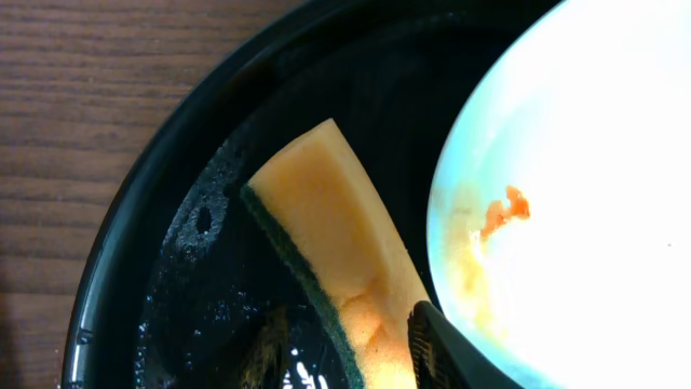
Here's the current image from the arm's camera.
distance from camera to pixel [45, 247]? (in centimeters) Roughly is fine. 14 cm, roughly.
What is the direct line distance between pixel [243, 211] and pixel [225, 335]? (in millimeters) The distance is about 51 mm.
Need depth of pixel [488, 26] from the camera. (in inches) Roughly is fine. Looks like 6 in.
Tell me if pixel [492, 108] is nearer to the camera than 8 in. yes
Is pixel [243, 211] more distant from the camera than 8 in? no
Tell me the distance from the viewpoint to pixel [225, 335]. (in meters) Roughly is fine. It's 0.14 m away.
